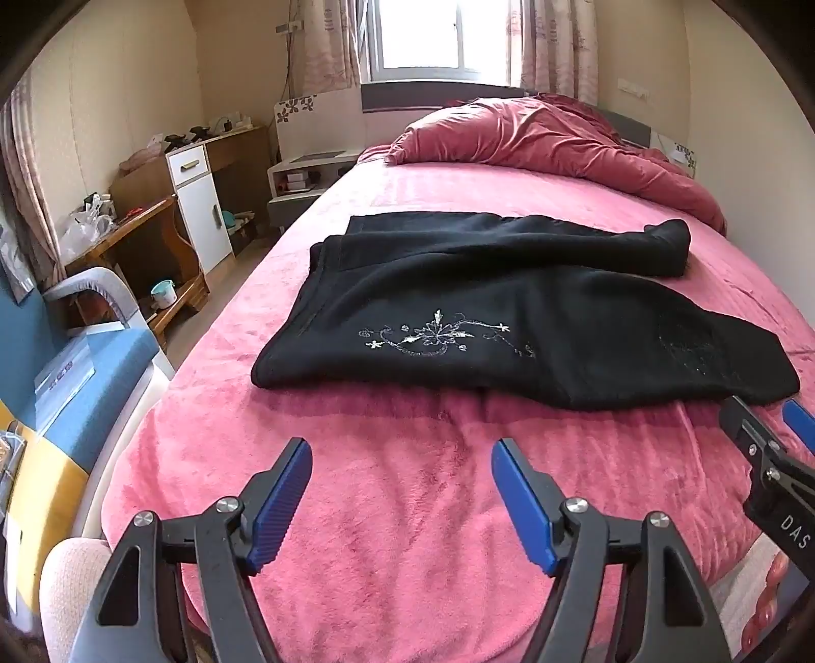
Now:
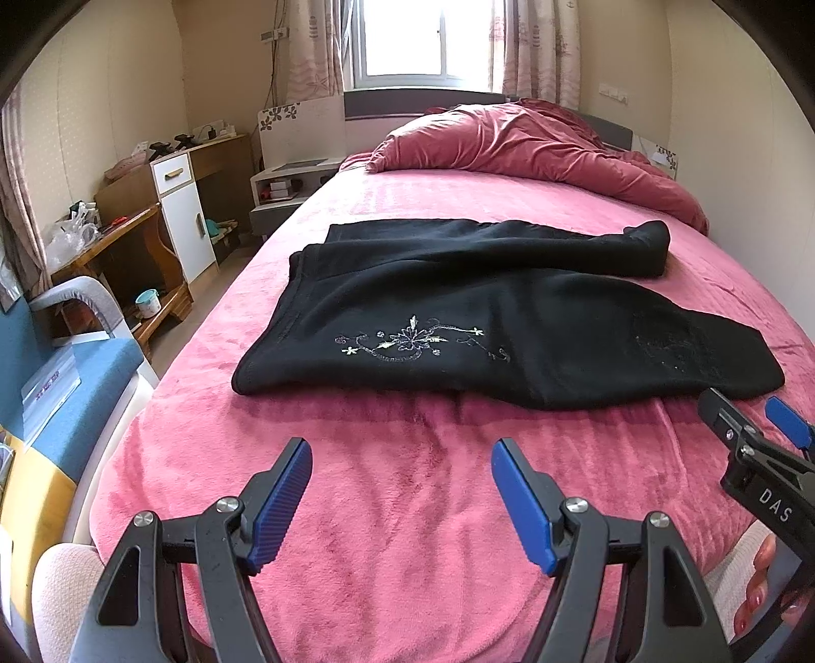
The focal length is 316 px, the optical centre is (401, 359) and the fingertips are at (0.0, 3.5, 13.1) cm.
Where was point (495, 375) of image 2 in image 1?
[522, 372]
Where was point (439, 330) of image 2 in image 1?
[465, 325]
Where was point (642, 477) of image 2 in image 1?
[663, 480]
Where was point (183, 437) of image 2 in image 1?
[200, 430]
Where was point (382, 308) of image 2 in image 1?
[407, 302]
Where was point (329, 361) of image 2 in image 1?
[352, 354]
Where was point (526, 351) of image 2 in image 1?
[553, 349]
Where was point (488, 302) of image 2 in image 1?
[514, 297]
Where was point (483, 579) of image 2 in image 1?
[506, 581]
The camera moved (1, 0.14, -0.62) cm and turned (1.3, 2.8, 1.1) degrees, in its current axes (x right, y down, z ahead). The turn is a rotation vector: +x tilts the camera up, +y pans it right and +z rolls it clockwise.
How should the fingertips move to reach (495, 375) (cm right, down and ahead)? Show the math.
Same point in image 1: (522, 372)
Lens distortion: too large to triangulate
Depth by eye ≈ 28.3 cm
Right of the camera ≈ 8.7 cm
Down from the camera ≈ 1.5 cm
From the fingertips = (right, down, depth) − fingertips = (8.7, 1.5, 28.3) − (0.0, 3.5, 13.1) = (8.7, -2.0, 15.2) cm
Is that point where the fingertips would close? no
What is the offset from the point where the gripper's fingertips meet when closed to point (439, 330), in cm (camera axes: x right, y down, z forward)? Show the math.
Same point in image 1: (465, 325)
Lens distortion: too large to triangulate
Depth by eye ≈ 31.8 cm
Right of the camera = (x − centre x) × depth ÷ focal length = (439 − 401) × 31.8 ÷ 316 = 3.8 cm
Down from the camera = (y − centre y) × depth ÷ focal length = (330 − 359) × 31.8 ÷ 316 = -2.9 cm
From the fingertips = (right, down, depth) − fingertips = (3.8, -2.9, 31.8) − (0.0, 3.5, 13.1) = (3.8, -6.4, 18.7) cm
Is that point where the fingertips would close? no
